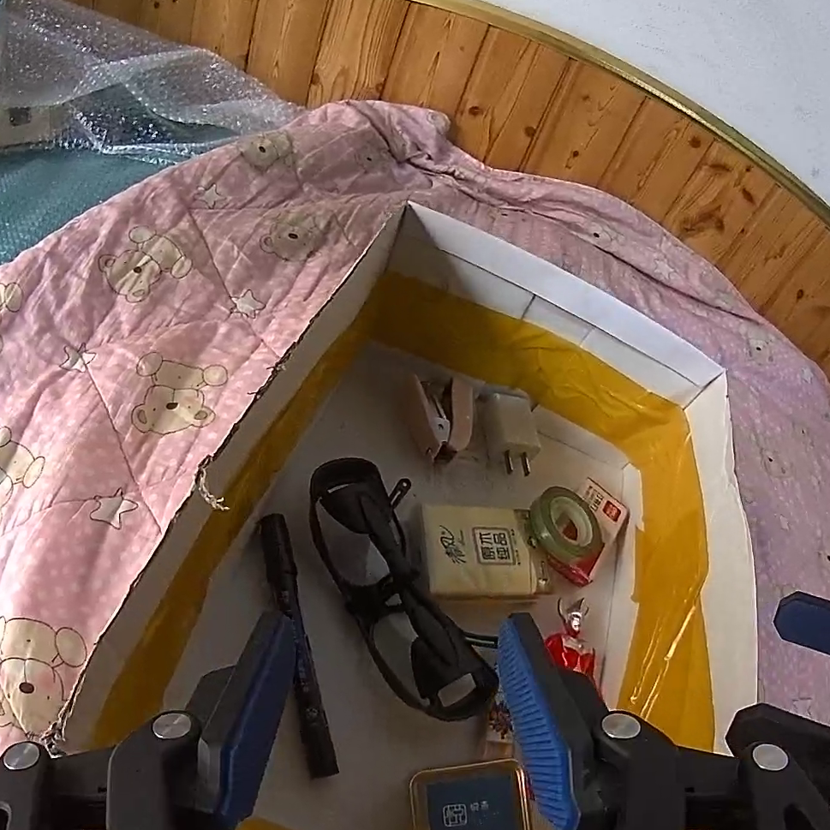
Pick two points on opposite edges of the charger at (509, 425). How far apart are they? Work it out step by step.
True size ≈ 4.8 cm
Endpoints: (503, 393), (517, 462)
Apparent size = sqrt((517 - 503)^2 + (462 - 393)^2) = 70 px
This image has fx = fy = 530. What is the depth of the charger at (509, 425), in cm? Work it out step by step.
Distance = focal length * true size / apparent size = 530 * 4.8 / 70 = 36.3 cm
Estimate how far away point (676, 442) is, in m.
0.31
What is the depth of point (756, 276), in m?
0.51
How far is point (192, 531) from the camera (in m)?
0.16
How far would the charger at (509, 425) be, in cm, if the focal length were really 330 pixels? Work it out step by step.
Distance = focal length * true size / apparent size = 330 * 4.8 / 70 = 22.6 cm
